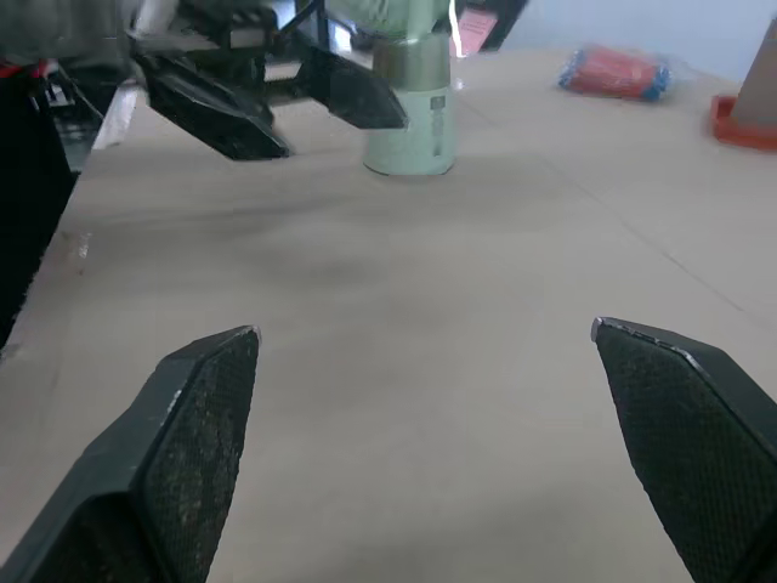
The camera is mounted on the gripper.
**Question:** How far do you reckon the red packet at 613,72 is from the orange-red tray at 747,139?
**Answer:** 16.7 cm.

**Question:** Which one is farther, camera-wise: the red packet at 613,72 or the orange-red tray at 747,139?
**Answer:** The red packet.

**Question:** What's the span of the red packet at 613,72 along its longest direction?
**Answer:** 11.8 cm.

